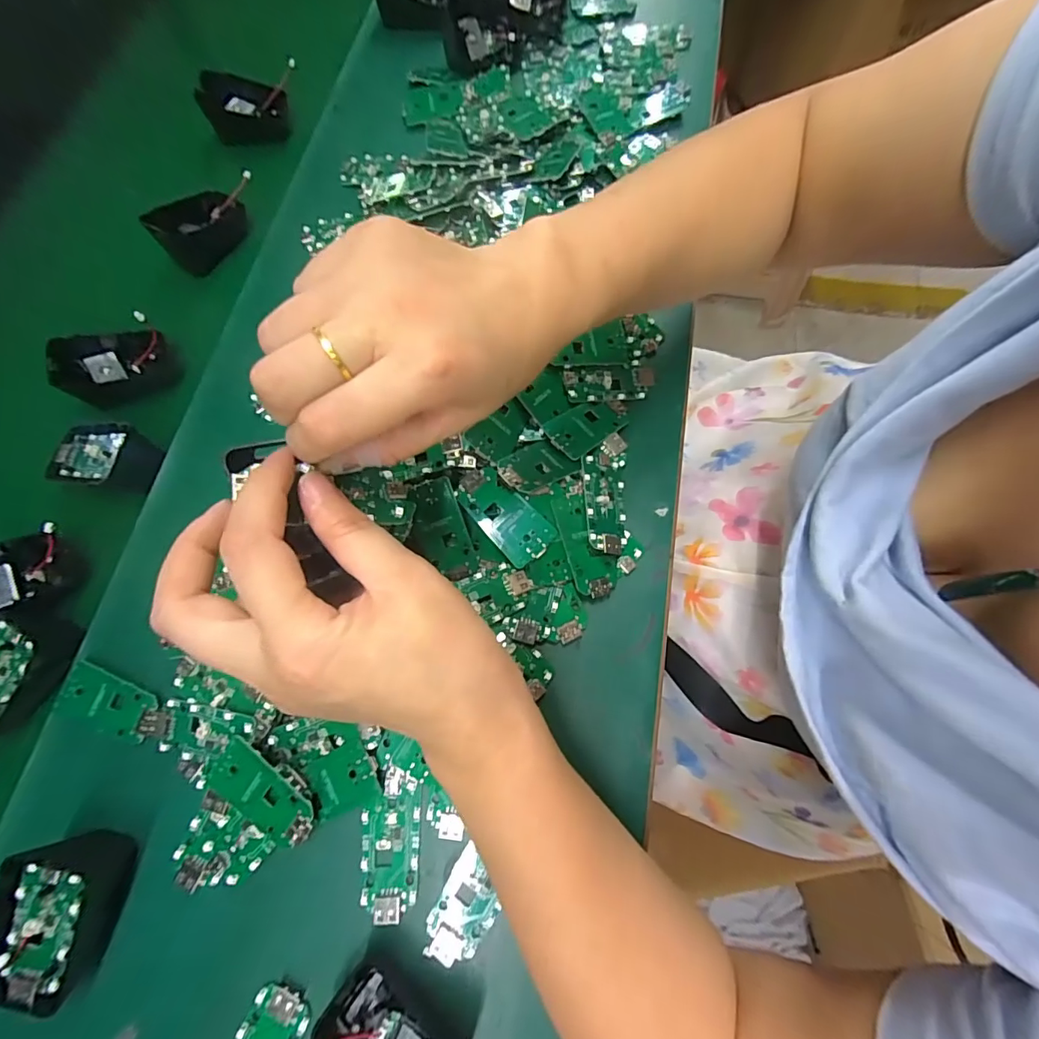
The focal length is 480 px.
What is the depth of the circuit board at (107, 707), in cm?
27.9
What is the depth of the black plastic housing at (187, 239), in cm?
38.0
